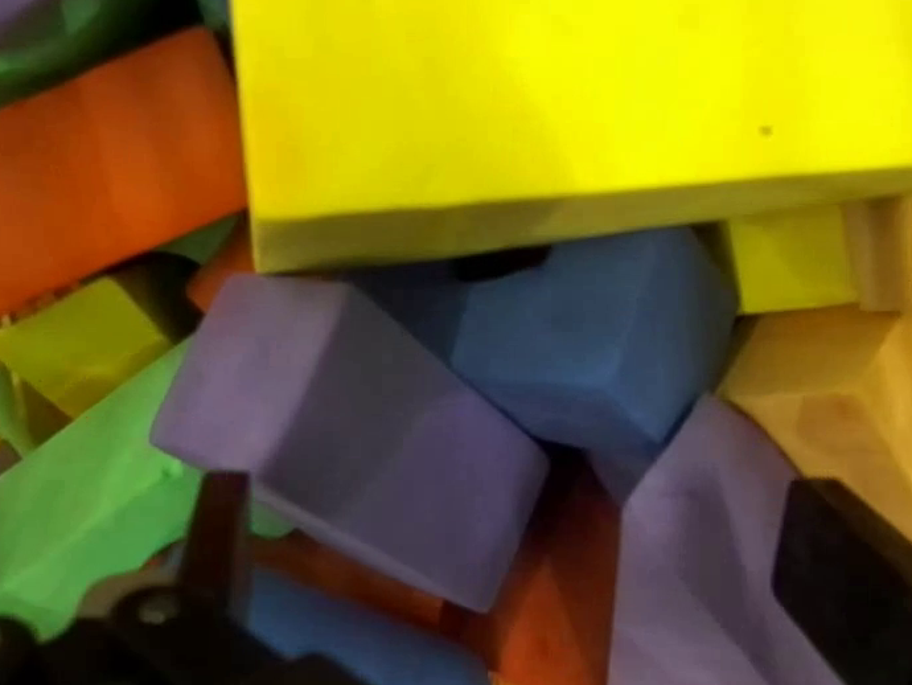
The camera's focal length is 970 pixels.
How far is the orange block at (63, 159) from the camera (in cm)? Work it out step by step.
Actual size: about 3.6 cm
Opposite edges: (35, 97), (110, 264)
Apparent size = sqrt((110 - 35)^2 + (264 - 97)^2) = 183 px
Depth = focal length * actual size / apparent size = 970 * 3.6 / 183 = 19.1 cm
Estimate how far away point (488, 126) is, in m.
0.132
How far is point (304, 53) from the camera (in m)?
0.130
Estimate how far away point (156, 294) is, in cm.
22.5
